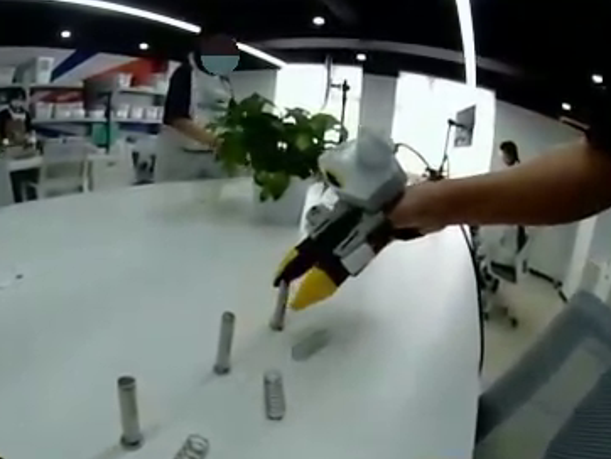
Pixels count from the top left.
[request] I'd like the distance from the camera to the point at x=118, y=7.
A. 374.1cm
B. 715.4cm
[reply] A
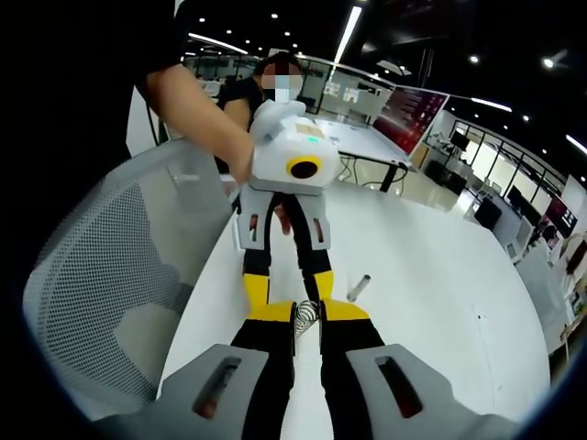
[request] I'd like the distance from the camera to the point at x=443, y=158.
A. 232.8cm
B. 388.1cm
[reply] B
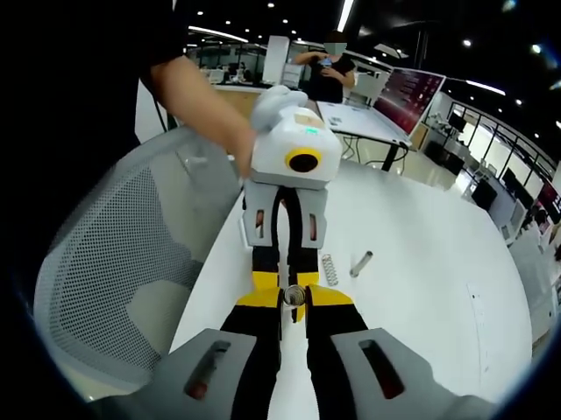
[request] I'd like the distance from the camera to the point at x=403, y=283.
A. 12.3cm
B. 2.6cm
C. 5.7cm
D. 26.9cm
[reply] D
